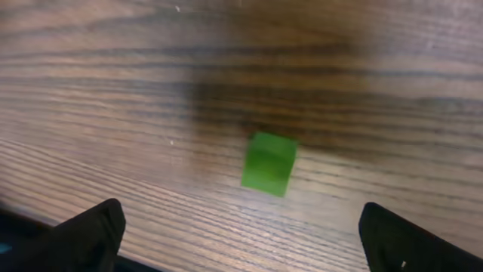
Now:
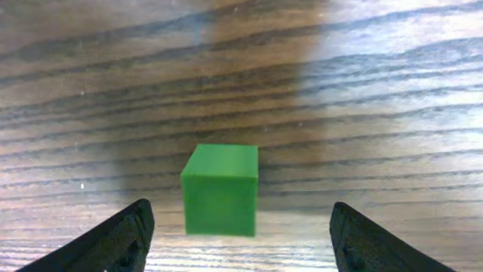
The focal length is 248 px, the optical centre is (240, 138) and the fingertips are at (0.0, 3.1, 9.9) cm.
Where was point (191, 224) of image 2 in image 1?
[244, 179]
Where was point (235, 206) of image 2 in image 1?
[275, 174]
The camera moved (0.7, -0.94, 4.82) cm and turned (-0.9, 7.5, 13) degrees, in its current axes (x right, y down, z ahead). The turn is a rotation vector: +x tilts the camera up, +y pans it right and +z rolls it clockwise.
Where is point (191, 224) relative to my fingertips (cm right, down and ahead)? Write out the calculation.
Match in image 1: (244, 179)
Lens distortion: small
With the camera's turn undone = (244, 179) rotated by (0.9, -7.5, -13) degrees = (220, 177)
Shift in y = 177 - 224 = -47 px
Pixels from centre = 177 - 138 = 39 px
Depth = (focal length * move down - pixels from centre * move ahead) / shift = (248 * (-0.94) - 39 * 4.82) / (-47) = (-233.12 - 187.98) / (-47) = -421.1 / (-47) = 9.0 cm
Right of the camera = (x - centre x) * depth / focal length = (191 - 240) * 9.0 / 248 = -1.8 cm
Down from the camera = (y - centre y) * depth / focal length = (224 - 138) * 9.0 / 248 = 3.1 cm
From the fingertips = (right, down, depth) - fingertips = (-1.8, 3.1, 9.0) - (0.0, 3.1, 9.9) = (-1.8, 0.0, -0.9) cm
Between the fingers? yes
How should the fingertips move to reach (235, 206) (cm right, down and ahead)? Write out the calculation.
Match in image 1: (275, 174)
Lens distortion: small
With the camera's turn undone = (275, 174) rotated by (0.9, -7.5, -13) degrees = (249, 165)
Shift in y = 165 - 206 = -41 px
Pixels from centre = 165 - 138 = 27 px
Depth = (focal length * move down - pixels from centre * move ahead) / shift = (248 * (-0.94) - 27 * 4.82) / (-41) = (-233.12 - 130.14) / (-41) = -363.26 / (-41) = 8.9 cm
Right of the camera = (x - centre x) * depth / focal length = (235 - 240) * 8.9 / 248 = -0.2 cm
Down from the camera = (y - centre y) * depth / focal length = (206 - 138) * 8.9 / 248 = 2.4 cm
From the fingertips = (right, down, depth) - fingertips = (-0.2, 2.4, 8.9) - (0.0, 3.1, 9.9) = (-0.2, -0.7, -1.0) cm
Between the fingers? maybe
